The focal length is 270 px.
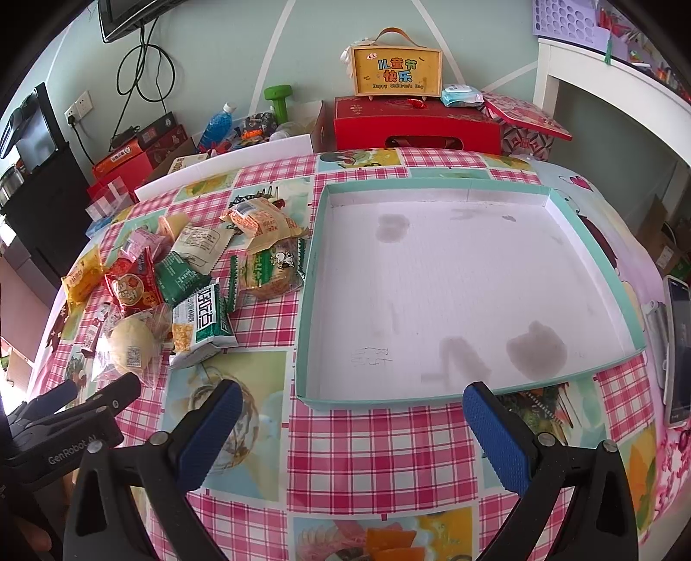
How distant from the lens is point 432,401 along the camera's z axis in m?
0.15

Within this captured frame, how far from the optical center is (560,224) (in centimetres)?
24.1

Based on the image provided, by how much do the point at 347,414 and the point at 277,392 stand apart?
0.175 ft

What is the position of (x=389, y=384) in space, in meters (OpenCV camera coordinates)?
(0.027, 0.055, 0.175)

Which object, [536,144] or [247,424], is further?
[536,144]

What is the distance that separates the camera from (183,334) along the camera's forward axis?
0.19 m

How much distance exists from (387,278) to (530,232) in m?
0.18

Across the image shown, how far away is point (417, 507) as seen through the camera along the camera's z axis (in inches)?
4.99

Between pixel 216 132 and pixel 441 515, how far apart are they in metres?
0.81

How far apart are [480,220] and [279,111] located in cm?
57.5

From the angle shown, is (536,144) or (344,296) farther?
(536,144)

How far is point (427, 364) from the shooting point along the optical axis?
0.18 meters

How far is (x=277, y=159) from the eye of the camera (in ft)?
1.29

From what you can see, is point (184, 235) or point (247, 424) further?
point (184, 235)

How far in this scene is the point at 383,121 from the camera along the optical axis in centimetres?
39.6

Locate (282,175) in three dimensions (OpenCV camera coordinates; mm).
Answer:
(-96, -183, 338)

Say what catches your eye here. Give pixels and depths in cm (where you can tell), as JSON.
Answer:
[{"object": "phone", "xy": [678, 350]}, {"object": "yellow carry box", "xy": [395, 71]}, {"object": "green dumbbell", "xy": [276, 101], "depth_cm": 50.0}, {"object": "bun", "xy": [129, 345], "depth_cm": 16.9}, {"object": "green-white packet", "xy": [200, 322], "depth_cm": 19.2}]

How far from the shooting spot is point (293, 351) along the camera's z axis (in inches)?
7.85
